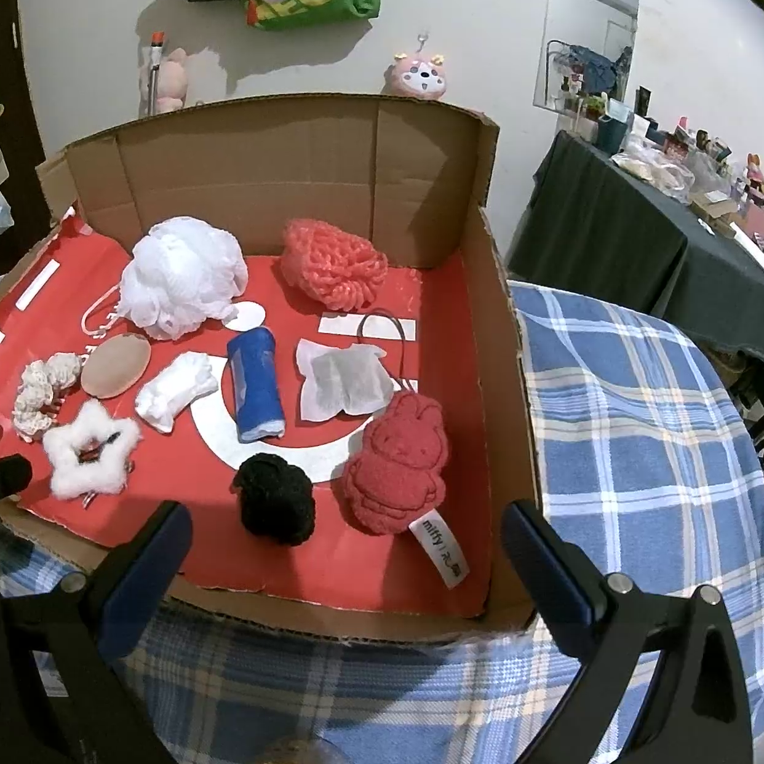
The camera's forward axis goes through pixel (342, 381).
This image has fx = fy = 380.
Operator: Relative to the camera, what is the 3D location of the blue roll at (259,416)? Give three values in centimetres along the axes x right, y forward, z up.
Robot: (-4.3, 18.8, -1.1)
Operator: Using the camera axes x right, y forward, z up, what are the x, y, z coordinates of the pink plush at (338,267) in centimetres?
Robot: (-0.4, 23.0, 8.1)
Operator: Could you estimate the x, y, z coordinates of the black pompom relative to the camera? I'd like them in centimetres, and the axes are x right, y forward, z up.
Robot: (-2.9, 15.0, -3.9)
